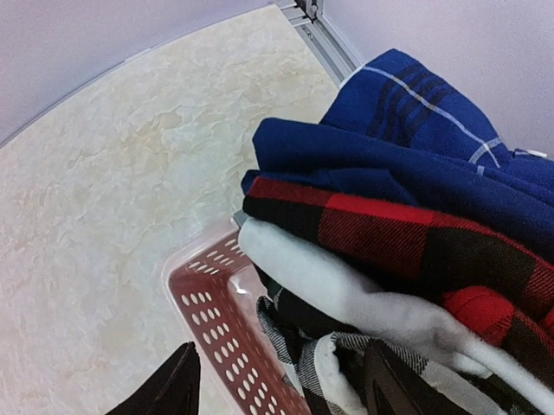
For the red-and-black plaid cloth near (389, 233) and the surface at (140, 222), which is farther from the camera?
surface at (140, 222)

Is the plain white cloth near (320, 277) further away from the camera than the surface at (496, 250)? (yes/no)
Yes.

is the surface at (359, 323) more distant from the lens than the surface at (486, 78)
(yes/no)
No.

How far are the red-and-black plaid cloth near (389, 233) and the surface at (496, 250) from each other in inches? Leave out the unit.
1.5

